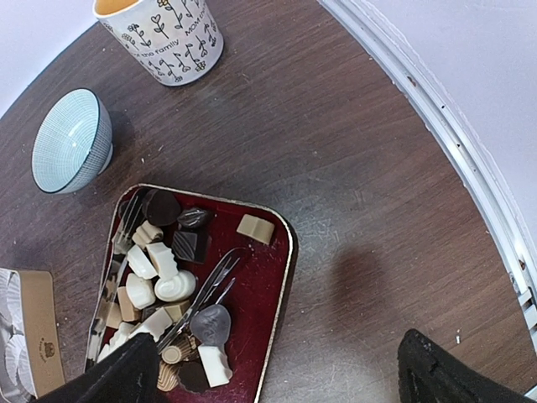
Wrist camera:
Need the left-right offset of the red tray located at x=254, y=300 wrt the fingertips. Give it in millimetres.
16 mm to the left
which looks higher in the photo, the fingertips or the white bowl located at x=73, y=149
the white bowl located at x=73, y=149
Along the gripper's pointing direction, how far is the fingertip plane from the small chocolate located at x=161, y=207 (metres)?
0.141 m
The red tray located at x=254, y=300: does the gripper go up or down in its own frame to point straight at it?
down
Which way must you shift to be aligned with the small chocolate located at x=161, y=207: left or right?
left
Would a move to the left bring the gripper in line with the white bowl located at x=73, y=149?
yes
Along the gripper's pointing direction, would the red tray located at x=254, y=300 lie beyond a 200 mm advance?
no
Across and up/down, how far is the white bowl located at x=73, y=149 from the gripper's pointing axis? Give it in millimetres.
228 mm to the left, 33 mm up
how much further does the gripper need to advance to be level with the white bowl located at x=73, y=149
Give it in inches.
8.0 in
